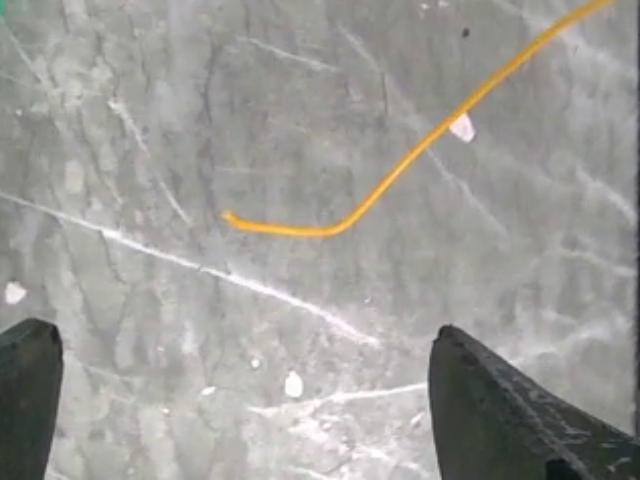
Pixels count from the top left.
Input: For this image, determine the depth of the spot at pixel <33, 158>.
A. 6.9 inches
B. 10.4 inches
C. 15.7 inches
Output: B.
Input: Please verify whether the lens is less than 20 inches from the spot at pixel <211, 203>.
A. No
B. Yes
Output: B.
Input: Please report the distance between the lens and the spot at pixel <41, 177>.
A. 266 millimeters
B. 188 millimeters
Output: A.
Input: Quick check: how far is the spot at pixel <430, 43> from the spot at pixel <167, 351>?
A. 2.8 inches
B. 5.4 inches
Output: B.
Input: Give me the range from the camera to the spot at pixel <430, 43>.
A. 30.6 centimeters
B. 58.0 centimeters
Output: A.
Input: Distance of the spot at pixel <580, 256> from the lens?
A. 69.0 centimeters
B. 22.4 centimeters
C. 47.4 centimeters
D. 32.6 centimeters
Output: D.
